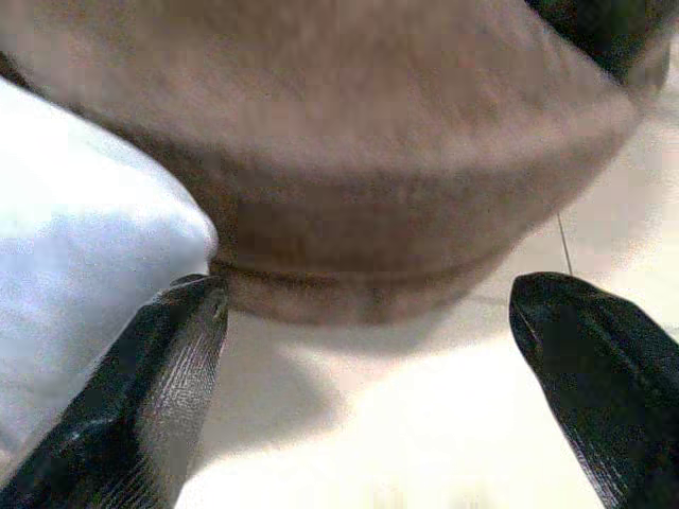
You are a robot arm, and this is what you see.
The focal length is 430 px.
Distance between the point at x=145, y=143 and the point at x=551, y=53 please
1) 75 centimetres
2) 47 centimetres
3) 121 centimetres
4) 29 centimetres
4
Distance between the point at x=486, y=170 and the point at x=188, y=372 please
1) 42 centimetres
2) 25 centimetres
2
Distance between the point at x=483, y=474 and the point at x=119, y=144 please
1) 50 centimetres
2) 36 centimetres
1
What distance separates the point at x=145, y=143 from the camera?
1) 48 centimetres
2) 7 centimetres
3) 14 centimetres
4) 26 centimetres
4
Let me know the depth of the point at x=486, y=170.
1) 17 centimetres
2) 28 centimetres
2
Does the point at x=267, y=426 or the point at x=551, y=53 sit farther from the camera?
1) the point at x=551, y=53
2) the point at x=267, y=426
2
